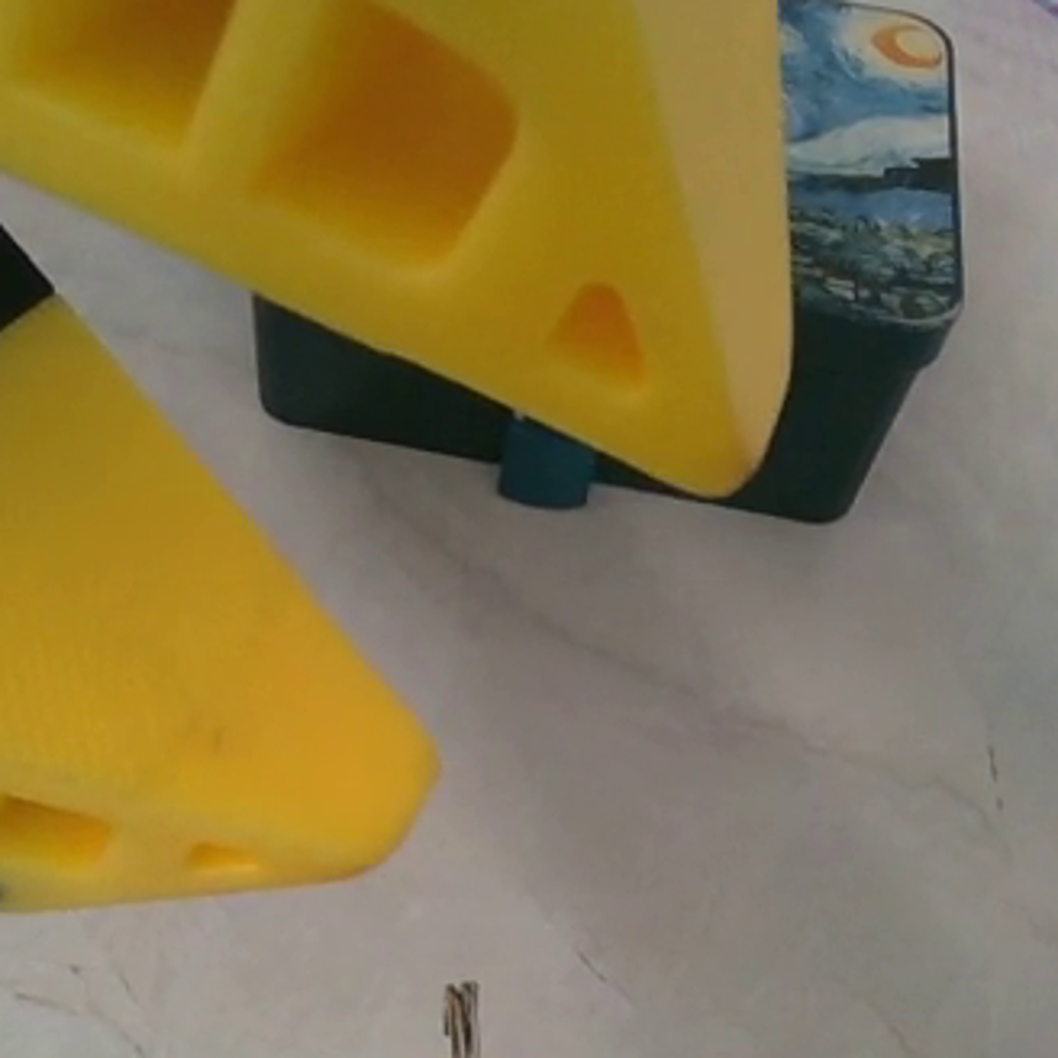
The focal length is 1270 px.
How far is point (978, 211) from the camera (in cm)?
42.8
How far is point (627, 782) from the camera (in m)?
0.30
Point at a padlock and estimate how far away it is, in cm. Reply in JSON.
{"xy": [549, 466], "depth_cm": 33.1}
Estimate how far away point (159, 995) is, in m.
0.27
